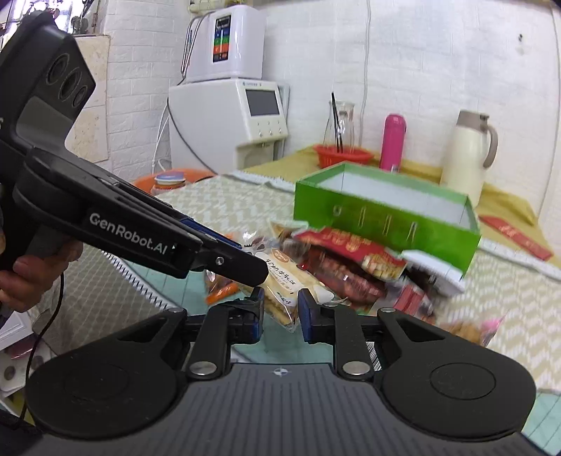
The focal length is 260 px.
(1) Please estimate how far the surface at x=348, y=98 lies from the surface at x=131, y=308. Answer in a sentence.
Solution: The 3D distance between the surface at x=348, y=98 and the surface at x=131, y=308 comes to 86.1 cm.
(2) I'm trying to tell which is farther from the camera, the surface at x=409, y=85 or the surface at x=381, y=260. Answer in a sentence.
Solution: Of the surface at x=409, y=85 and the surface at x=381, y=260, the one with the larger depth is the surface at x=409, y=85.
(3) Please give distance of the surface at x=409, y=85 from the surface at x=458, y=189. Answer in a sentence.
Solution: distance from the surface at x=409, y=85 to the surface at x=458, y=189 is roughly 36.3 cm
(4) The surface at x=348, y=98 is how far from the camera? Answer in a sentence.
Solution: Looking through the camera, the surface at x=348, y=98 is about 79.2 cm away.
(5) What distance is the surface at x=458, y=189 from the camera at? Answer in a sentence.
Solution: The surface at x=458, y=189 has a depth from the camera of 58.7 cm.
(6) What's the depth to the surface at x=131, y=308? Answer in a sentence.
Solution: Looking through the camera, the surface at x=131, y=308 is about 22.9 cm away.
